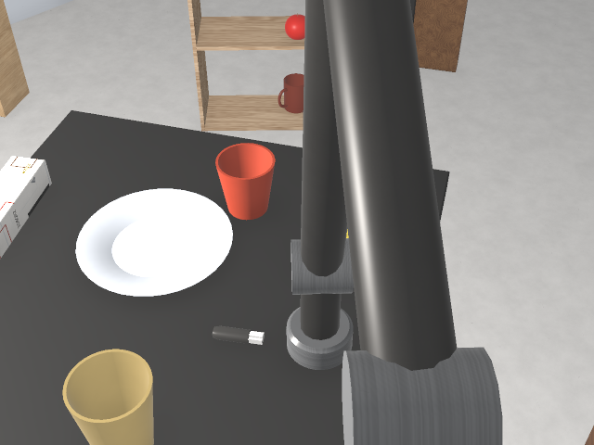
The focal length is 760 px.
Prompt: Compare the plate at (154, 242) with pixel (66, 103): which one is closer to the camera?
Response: The plate at (154, 242) is nearer.

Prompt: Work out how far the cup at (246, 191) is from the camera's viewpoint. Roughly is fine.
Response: Its depth is about 93cm.

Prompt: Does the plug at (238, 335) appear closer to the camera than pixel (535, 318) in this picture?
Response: Yes

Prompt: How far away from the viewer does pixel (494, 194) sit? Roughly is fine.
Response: That's 228cm.

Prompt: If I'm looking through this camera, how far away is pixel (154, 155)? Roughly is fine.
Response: Its depth is about 107cm.

